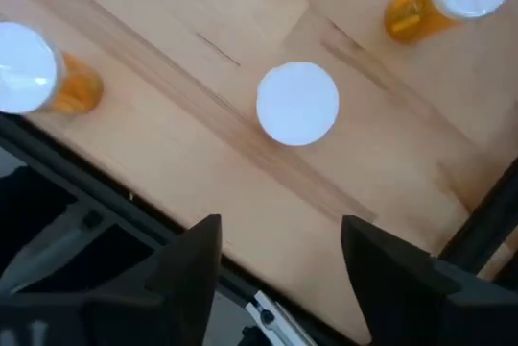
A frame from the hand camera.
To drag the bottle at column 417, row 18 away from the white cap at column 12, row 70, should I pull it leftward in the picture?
no
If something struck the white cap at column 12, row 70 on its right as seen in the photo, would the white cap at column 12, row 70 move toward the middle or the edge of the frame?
the edge
